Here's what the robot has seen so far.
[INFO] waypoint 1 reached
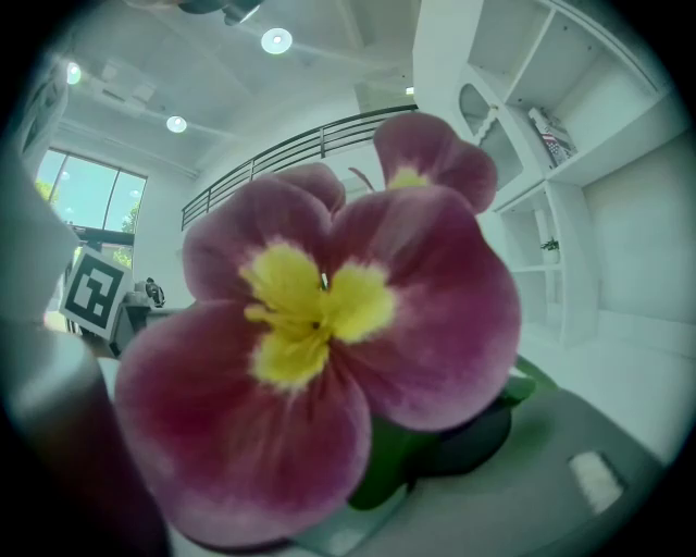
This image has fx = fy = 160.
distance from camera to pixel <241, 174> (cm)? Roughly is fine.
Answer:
It's about 269 cm away.
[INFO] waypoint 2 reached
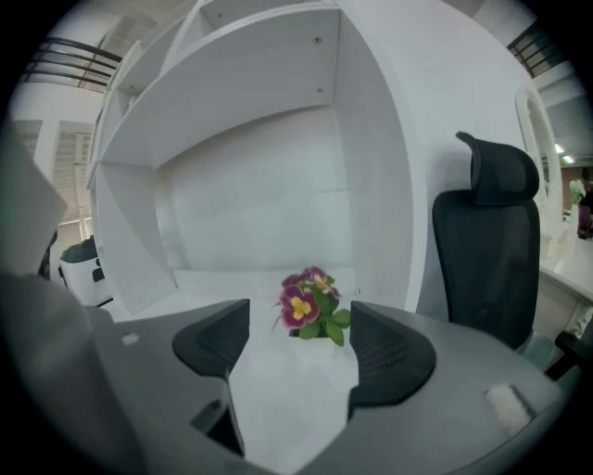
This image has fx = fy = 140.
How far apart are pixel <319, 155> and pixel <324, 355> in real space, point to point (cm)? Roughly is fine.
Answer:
roughly 55 cm
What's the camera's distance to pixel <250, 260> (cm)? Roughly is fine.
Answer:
Looks like 44 cm.
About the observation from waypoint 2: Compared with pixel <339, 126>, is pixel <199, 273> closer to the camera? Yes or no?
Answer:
no
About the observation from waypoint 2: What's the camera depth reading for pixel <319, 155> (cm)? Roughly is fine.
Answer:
Approximately 33 cm.
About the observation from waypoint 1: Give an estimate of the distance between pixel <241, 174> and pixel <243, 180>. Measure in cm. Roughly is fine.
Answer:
Looks like 16 cm.
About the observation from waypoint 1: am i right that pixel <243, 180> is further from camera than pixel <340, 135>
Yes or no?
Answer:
yes
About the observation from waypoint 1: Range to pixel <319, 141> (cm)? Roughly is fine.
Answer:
Its depth is about 227 cm.
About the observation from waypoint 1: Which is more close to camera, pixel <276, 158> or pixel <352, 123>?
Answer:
Pixel <352, 123> is nearer the lens.
